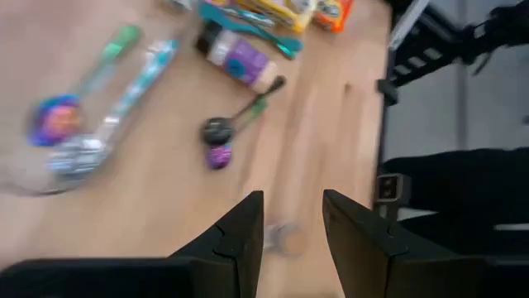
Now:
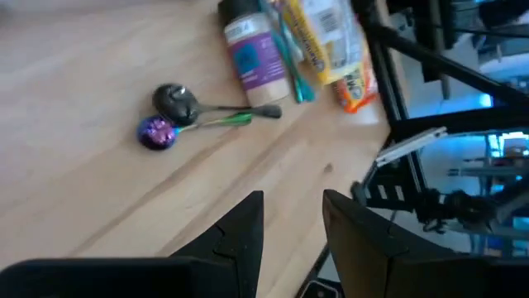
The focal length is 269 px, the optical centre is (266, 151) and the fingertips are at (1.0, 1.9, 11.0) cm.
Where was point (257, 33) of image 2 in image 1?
[231, 49]
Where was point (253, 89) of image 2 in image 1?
[253, 83]
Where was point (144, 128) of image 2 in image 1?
[211, 159]
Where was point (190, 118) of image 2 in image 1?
[230, 134]
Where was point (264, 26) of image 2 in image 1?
[233, 40]
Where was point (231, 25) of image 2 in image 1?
[211, 55]
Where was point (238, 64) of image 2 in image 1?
[232, 74]
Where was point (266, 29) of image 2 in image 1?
[234, 40]
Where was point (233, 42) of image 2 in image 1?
[221, 64]
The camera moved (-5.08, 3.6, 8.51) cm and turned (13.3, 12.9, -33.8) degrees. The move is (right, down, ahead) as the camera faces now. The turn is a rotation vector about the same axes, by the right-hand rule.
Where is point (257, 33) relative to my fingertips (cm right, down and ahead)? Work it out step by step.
Match in image 1: (231, 49)
Lens distortion: small
Without the rotation = (231, 49) rotated by (-13.3, -12.9, 33.8) degrees = (219, 92)
Disparity in y = 92 - 33 = 59 px
Pixels from centre = 92 - 151 = -59 px
Depth = (focal length × move down - pixels from centre × move ahead) / disparity = (269 × 3.6 - (-59) × 8.51) / 59 = (968.4 - (-502.09)) / 59 = 1470.49 / 59 = 24.9 cm
Right of the camera = (x - centre x) × depth / focal length = (257 - 266) × 24.9 / 269 = -0.8 cm
Down from the camera = (y - centre y) × depth / focal length = (33 - 151) × 24.9 / 269 = -10.9 cm
Offset = (right, down, depth) - fingertips = (-0.8, -10.9, 24.9) - (1.0, 1.9, 11.0) = (-1.8, -12.8, 13.9) cm
If I closed now, would that point be between the fingertips? no
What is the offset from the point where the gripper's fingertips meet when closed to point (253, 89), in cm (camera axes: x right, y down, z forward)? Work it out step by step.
Match in image 1: (253, 83)
Lens distortion: small
Without the rotation = (253, 83) rotated by (-13.3, -12.9, 33.8) degrees = (218, 130)
Disparity in y = 130 - 89 = 41 px
Pixels from centre = 130 - 151 = -21 px
Depth = (focal length × move down - pixels from centre × move ahead) / disparity = (269 × 3.6 - (-21) × 8.51) / 41 = (968.4 - (-178.71)) / 41 = 1147.11 / 41 = 28.0 cm
Right of the camera = (x - centre x) × depth / focal length = (253 - 266) × 28.0 / 269 = -1.4 cm
Down from the camera = (y - centre y) × depth / focal length = (89 - 151) × 28.0 / 269 = -6.5 cm
Offset = (right, down, depth) - fingertips = (-1.4, -6.5, 28.0) - (1.0, 1.9, 11.0) = (-2.4, -8.4, 17.0) cm
If I closed now, would that point be between the fingertips? no
